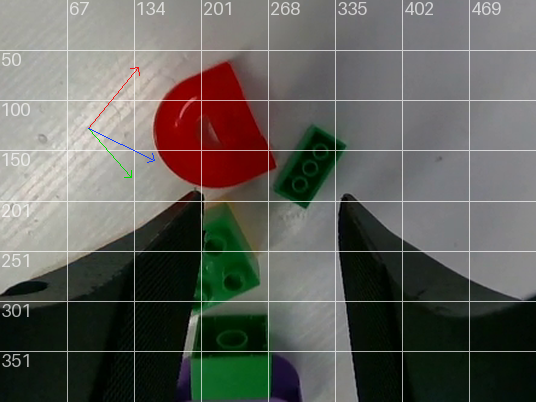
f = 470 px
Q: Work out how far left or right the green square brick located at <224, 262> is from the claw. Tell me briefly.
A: Maybe 1.8 centimeters to the left.
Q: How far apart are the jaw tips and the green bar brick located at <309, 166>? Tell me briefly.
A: The fingertips are 5.3 centimeters from the green bar brick located at <309, 166>.
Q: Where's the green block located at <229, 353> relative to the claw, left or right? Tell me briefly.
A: That's left.
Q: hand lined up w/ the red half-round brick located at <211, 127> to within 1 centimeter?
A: No
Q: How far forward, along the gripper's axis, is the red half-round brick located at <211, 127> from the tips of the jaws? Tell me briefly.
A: 4.5 centimeters forward.
